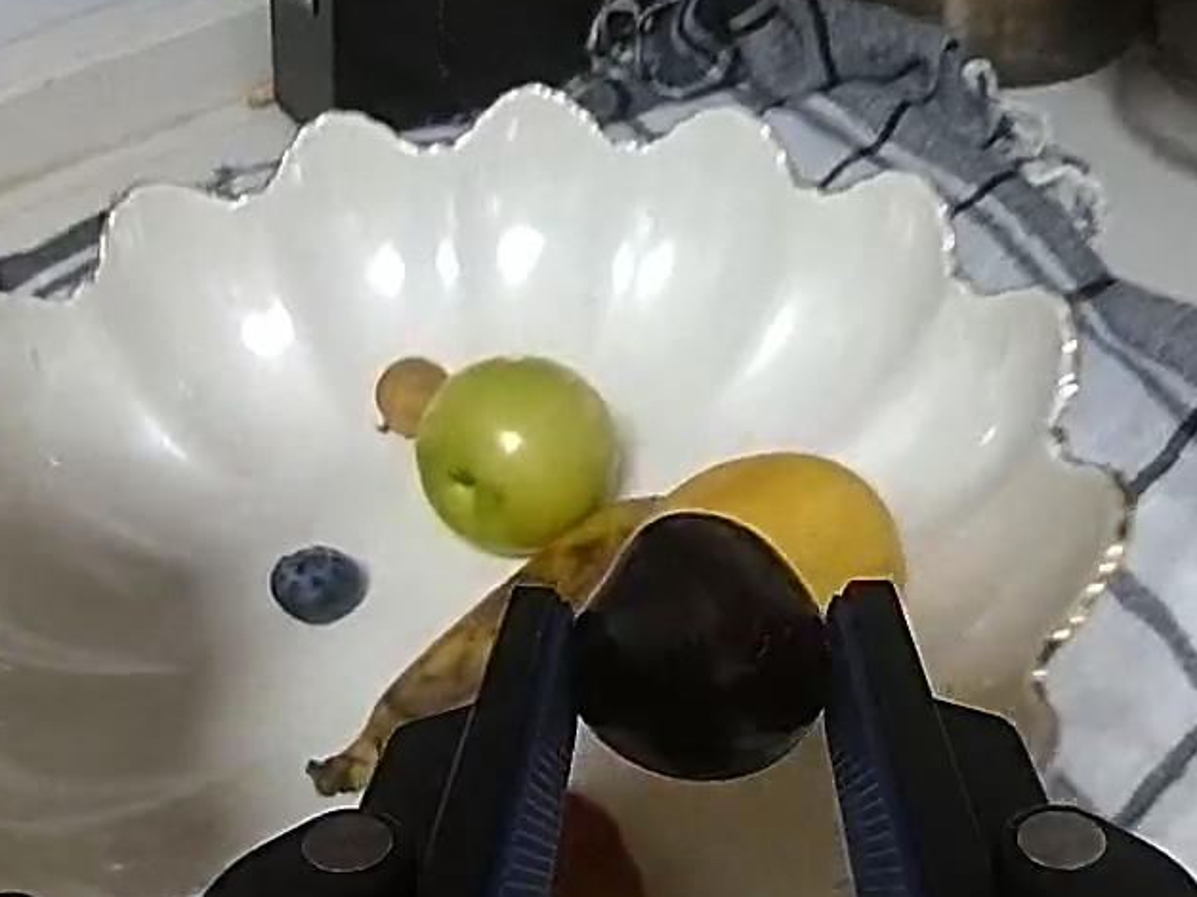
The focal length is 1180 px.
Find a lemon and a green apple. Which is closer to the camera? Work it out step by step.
Lemon: at (812, 508), depth ≈ 22.8 cm
Green apple: at (514, 447), depth ≈ 26.6 cm
Comparison: 22.8 < 26.6
Answer: lemon
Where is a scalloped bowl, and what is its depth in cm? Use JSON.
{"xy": [155, 430], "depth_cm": 30.8}
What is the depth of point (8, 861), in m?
0.17
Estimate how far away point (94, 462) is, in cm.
29.0
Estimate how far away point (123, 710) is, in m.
0.24
